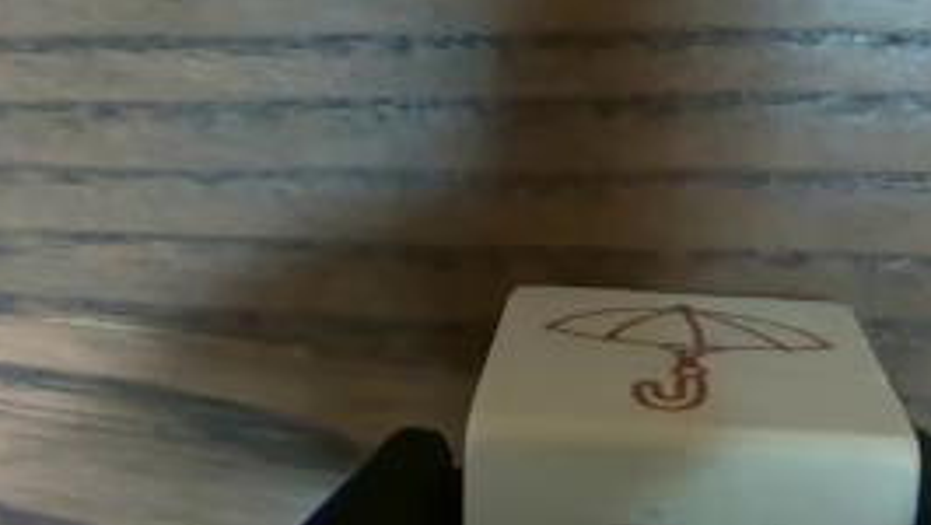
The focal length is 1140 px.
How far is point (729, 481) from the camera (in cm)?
7.6
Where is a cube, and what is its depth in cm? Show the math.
Location: (687, 428)
Edges: (468, 502), (913, 516)
Apparent size = √((913 − 468)² + (516 − 502)²) = 445 px
Actual size ≈ 3.0 cm
Distance from the camera = focal length × actual size / apparent size = 1140 × 3.0 / 445 = 7.7 cm
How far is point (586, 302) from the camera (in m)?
0.099
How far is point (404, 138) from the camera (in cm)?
10.3
